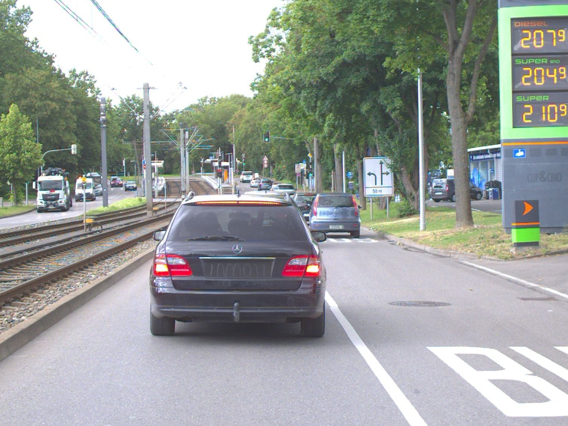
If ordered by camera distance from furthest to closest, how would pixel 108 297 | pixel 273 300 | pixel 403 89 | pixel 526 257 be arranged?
1. pixel 403 89
2. pixel 526 257
3. pixel 108 297
4. pixel 273 300

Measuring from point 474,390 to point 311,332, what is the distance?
3.29 metres

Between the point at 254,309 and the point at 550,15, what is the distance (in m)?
20.8

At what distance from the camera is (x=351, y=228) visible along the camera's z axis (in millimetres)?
41285

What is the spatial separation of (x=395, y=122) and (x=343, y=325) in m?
38.5

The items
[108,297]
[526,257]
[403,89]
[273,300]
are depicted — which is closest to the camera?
[273,300]

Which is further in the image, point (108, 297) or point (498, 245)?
point (498, 245)

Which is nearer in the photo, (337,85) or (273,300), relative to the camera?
(273,300)

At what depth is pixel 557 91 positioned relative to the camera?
3133 centimetres

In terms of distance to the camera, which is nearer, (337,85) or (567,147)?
(567,147)

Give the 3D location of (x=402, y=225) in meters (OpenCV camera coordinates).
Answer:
(4.31, 0.45, 47.31)

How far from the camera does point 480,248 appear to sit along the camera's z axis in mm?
29462

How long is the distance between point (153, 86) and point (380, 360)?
61.8m

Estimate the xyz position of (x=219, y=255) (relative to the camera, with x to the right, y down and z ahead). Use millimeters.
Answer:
(-605, 396, 12168)

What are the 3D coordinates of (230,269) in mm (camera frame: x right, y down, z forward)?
(-509, 529, 12234)

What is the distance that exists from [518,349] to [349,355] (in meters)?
1.77

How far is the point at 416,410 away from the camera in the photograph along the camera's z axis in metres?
9.01

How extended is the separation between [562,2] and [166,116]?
4363cm

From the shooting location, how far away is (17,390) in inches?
382

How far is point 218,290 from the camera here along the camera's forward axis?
12062 millimetres

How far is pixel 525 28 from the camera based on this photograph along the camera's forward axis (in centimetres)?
3116

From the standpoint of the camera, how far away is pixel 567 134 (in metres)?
31.0

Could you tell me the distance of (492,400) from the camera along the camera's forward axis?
31.2 feet
